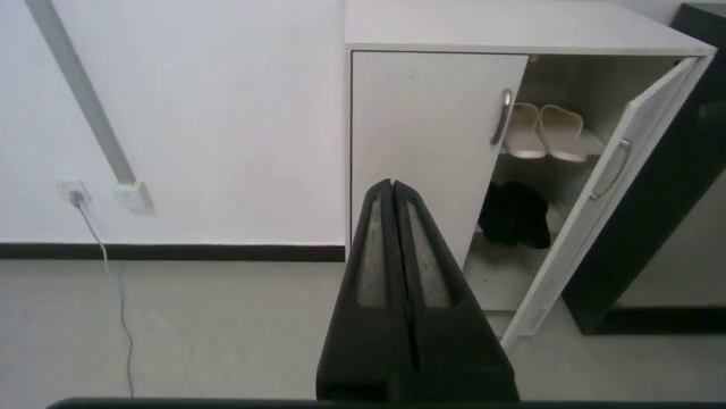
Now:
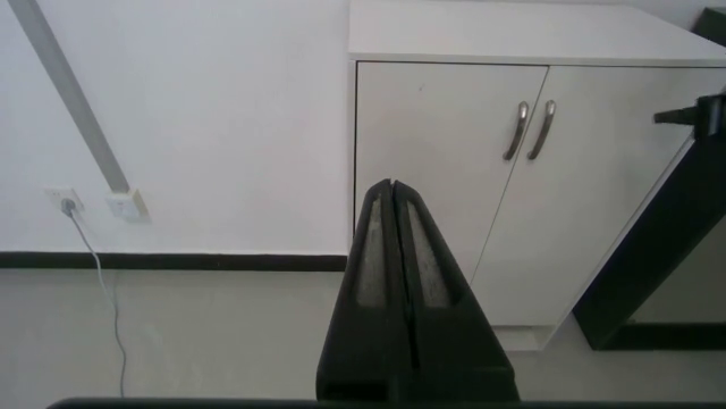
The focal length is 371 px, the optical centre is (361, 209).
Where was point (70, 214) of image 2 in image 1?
[78, 205]
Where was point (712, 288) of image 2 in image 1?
[695, 271]
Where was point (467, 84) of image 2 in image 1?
[455, 72]
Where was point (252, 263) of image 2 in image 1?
[253, 253]
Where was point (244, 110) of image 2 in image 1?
[246, 103]
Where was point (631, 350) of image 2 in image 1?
[620, 335]
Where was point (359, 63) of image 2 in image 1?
[353, 52]
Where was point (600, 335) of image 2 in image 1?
[589, 320]
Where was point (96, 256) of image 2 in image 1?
[104, 247]
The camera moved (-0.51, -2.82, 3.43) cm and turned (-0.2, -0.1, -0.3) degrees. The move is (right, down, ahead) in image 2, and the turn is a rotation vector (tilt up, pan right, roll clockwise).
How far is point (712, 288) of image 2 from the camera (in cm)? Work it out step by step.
Match in image 1: (695, 271)
Lens distortion: too large to triangulate
Depth ≈ 78.6 cm
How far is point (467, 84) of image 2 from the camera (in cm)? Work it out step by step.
Match in image 1: (455, 72)
Lens distortion: small
Corrected for the turn = (455, 72) rotated by (0.2, 0.1, 0.3) degrees = (457, 71)
Disparity in y = 71 - 84 = -13 px
Pixels from centre = 71 - 209 = -138 px
Depth = (focal length * move down - pixels from centre * move ahead) / disparity = (371 * (-2.82) - (-138) * 3.43) / (-13) = (-1046.22 - (-473.34)) / (-13) = -572.88 / (-13) = 44.1 cm
